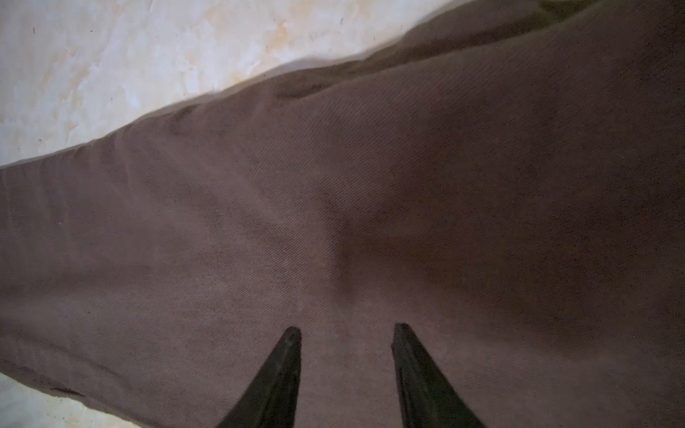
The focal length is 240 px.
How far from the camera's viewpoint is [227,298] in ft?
0.50

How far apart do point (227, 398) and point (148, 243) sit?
117 millimetres

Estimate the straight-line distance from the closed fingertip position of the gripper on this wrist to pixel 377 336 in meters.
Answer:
0.04

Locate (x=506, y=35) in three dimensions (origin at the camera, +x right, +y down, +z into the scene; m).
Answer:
(0.072, -0.072, 0.105)

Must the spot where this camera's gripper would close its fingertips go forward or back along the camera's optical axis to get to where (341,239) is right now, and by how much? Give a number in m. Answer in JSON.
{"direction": "forward", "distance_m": 0.032}

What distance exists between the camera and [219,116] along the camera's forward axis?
0.14 meters

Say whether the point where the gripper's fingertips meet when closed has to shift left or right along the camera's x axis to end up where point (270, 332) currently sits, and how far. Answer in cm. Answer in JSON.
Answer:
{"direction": "left", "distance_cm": 4.5}

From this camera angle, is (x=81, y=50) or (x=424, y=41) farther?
(x=81, y=50)

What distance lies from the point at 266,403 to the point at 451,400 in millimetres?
47

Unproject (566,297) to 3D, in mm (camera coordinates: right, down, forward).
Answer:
(97, 35, 104)

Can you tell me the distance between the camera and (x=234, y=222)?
144 millimetres

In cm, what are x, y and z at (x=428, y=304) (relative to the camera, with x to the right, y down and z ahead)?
(4.3, 4.3, 12.0)

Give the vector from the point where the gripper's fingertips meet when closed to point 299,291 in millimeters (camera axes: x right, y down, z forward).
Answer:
(-25, -8, 42)

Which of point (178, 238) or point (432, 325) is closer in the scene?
point (432, 325)

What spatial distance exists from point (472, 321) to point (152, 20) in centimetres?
28.4

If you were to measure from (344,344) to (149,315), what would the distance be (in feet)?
0.51

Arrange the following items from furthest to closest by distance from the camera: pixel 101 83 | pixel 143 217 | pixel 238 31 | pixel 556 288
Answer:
pixel 101 83 > pixel 143 217 > pixel 238 31 > pixel 556 288

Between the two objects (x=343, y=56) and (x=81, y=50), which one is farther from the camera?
(x=81, y=50)

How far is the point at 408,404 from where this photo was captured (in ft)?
0.26

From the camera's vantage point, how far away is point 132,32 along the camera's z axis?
0.620 ft

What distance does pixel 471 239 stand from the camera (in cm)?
11.3

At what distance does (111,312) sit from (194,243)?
11.8 cm

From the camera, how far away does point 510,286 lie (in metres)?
0.11

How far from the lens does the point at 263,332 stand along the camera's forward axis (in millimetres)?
148

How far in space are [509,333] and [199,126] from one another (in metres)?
0.19

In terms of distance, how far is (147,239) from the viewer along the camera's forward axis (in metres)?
0.18

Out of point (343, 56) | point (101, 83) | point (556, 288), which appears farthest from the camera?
point (101, 83)
